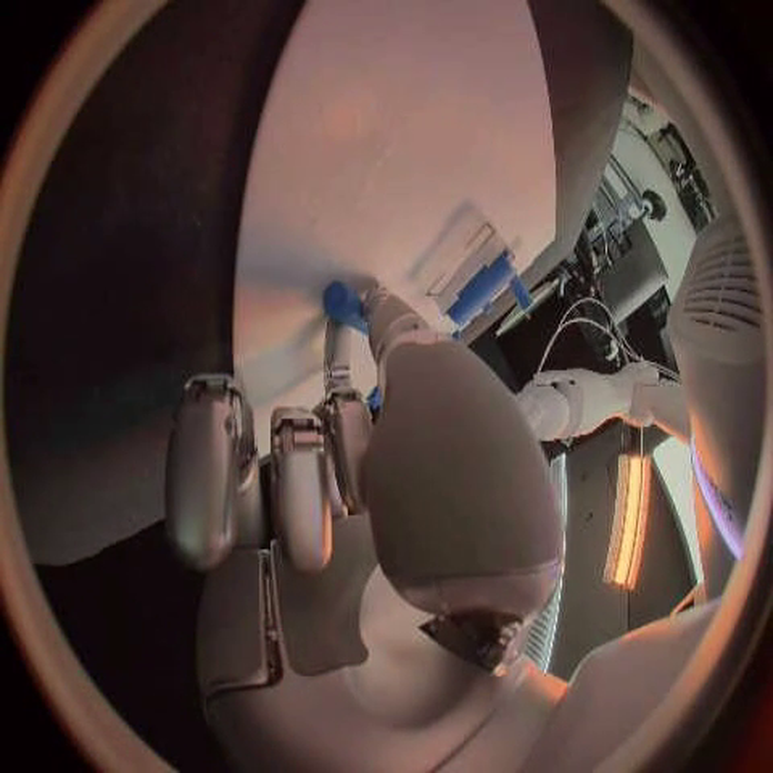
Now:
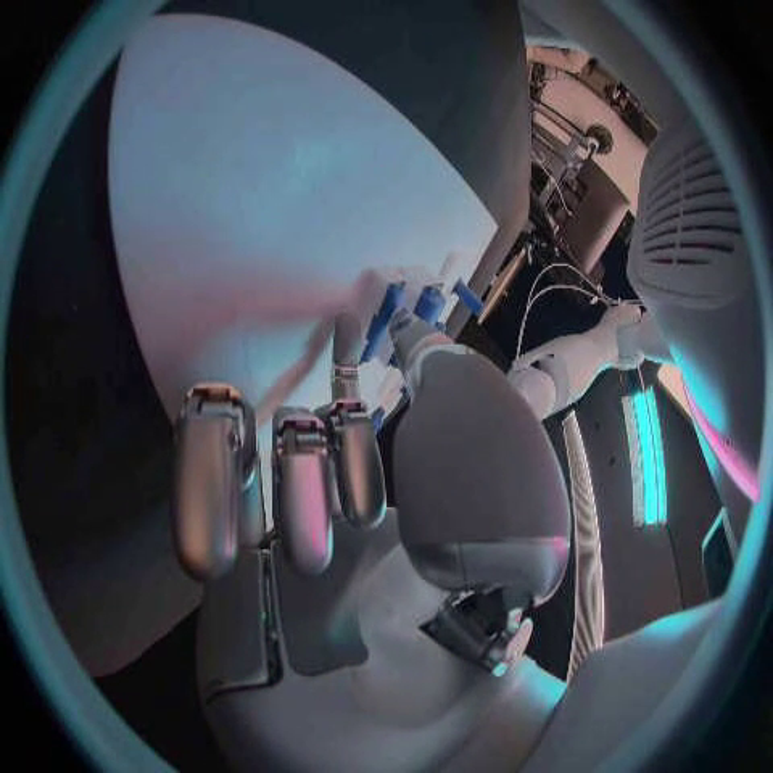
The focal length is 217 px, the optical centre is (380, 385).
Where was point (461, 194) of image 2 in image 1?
[547, 185]
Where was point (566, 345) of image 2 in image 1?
[587, 378]
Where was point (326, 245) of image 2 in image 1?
[458, 149]
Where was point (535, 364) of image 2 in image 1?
[555, 384]
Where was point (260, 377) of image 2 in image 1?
[346, 246]
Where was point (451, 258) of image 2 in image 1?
[518, 242]
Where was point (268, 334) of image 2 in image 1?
[378, 199]
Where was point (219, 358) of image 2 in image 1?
[328, 187]
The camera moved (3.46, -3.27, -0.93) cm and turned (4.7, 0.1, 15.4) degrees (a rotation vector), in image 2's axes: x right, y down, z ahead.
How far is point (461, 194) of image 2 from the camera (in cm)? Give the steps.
Match in image 1: (547, 185)
Lens distortion: too large to triangulate
Depth ≈ 13.6 cm
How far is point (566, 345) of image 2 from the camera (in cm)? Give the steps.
Match in image 1: (587, 378)
Lens distortion: too large to triangulate
Depth ≈ 34.0 cm
